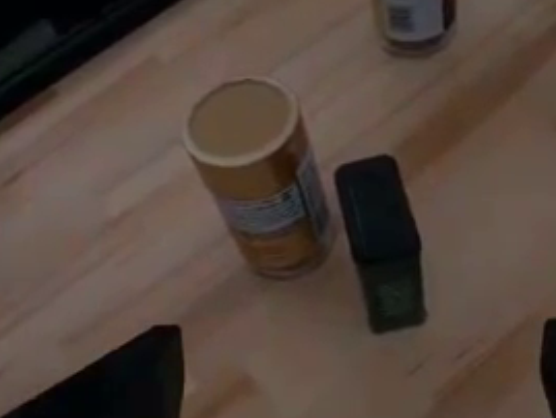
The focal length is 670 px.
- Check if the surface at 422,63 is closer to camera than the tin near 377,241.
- No
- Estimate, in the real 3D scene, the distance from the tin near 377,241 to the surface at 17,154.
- The vector from the tin near 377,241 to the surface at 17,154 has a length of 32.6 cm.
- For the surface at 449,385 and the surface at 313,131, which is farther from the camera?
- Given the surface at 449,385 and the surface at 313,131, the farther one from the lens is the surface at 313,131.
